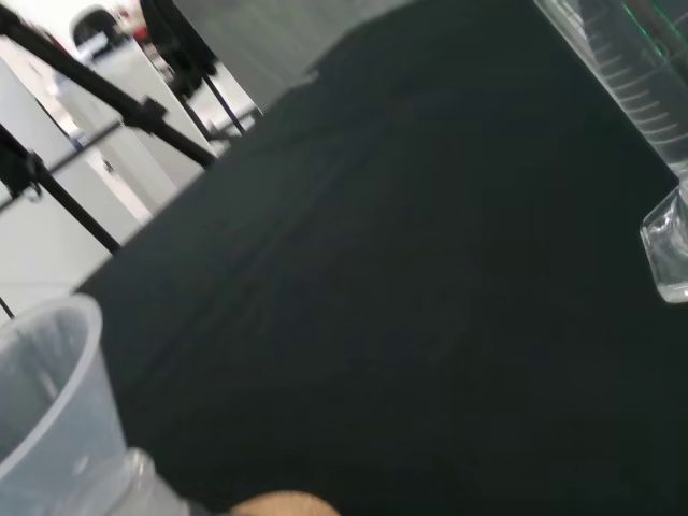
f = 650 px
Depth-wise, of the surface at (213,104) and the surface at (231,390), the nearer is the surface at (231,390).
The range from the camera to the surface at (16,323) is 0.166 m.
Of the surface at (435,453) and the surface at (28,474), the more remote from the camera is the surface at (435,453).
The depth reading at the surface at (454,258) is 0.334 m.
